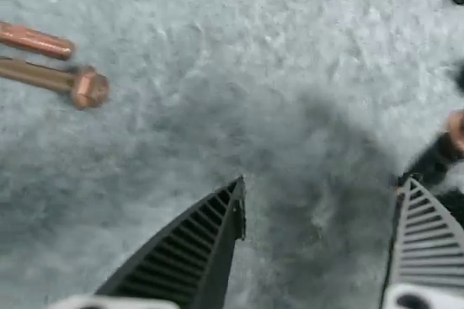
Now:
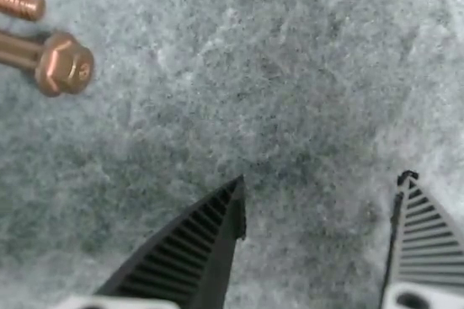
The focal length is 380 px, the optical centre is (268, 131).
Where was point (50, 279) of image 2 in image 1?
[74, 249]
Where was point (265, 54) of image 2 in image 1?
[231, 80]
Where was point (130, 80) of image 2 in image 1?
[134, 100]
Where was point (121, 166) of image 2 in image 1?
[129, 162]
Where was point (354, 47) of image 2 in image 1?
[295, 74]
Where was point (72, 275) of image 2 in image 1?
[91, 245]
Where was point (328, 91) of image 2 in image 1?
[279, 104]
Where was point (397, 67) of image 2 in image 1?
[326, 86]
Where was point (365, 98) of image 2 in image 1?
[305, 108]
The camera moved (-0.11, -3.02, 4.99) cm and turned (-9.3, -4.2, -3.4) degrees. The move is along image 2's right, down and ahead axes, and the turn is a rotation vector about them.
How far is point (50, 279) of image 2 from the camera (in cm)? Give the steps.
Match in image 1: (74, 249)
Lens distortion: small
Corrected for the turn = (74, 249) rotated by (9.3, 4.2, 3.4) degrees = (109, 171)
Shift in y = 171 - 279 = -108 px
Pixels from centre = 171 - 131 = 40 px
Depth = (focal length * move down - pixels from centre * move ahead) / shift = (380 * (-3.02) - 40 * 4.99) / (-108) = (-1147.6 - 199.6) / (-108) = -1347.2 / (-108) = 12.5 cm
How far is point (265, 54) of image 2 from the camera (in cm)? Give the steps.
Match in image 1: (231, 80)
Lens distortion: small
Corrected for the turn = (231, 80) rotated by (9.3, 4.2, 3.4) degrees = (263, 14)
Shift in y = 14 - 54 = -40 px
Pixels from centre = 14 - 131 = -117 px
Depth = (focal length * move down - pixels from centre * move ahead) / shift = (380 * (-3.02) - (-117) * 4.99) / (-40) = (-1147.6 - (-583.83)) / (-40) = -563.77 / (-40) = 14.1 cm
